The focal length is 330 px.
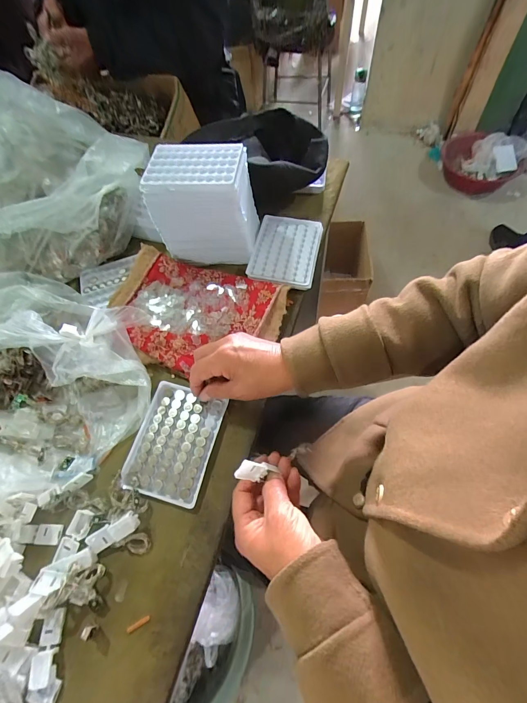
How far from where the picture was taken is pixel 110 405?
40.9 cm

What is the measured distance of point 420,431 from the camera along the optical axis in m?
0.244

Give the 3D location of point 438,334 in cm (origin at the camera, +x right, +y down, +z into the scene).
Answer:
(16.8, -1.7, 31.5)

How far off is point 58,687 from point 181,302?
40.9cm

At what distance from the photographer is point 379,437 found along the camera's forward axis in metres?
0.399

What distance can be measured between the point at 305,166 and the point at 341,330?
301mm

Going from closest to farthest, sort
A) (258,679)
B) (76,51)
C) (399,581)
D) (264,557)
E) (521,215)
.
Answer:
1. (399,581)
2. (264,557)
3. (76,51)
4. (258,679)
5. (521,215)

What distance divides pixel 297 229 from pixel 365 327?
0.861 feet

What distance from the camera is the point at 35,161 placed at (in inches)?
21.94

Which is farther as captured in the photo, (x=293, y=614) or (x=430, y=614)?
(x=293, y=614)

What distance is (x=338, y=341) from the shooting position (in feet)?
1.065

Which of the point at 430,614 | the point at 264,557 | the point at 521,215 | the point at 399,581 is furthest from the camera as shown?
the point at 521,215

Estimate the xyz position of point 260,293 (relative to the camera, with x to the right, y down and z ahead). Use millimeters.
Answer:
(-5, -81, 454)

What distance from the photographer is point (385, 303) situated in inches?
13.69

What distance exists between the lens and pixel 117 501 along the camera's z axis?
353 millimetres

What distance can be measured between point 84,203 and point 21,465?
349 millimetres

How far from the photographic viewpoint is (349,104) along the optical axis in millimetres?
1945

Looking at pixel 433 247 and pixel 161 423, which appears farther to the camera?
pixel 433 247

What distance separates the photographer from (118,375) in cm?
38.5

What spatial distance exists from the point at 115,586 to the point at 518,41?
192.9 cm

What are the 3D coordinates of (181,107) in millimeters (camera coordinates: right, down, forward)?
(-194, -576, 772)

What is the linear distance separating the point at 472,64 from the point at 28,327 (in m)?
1.761
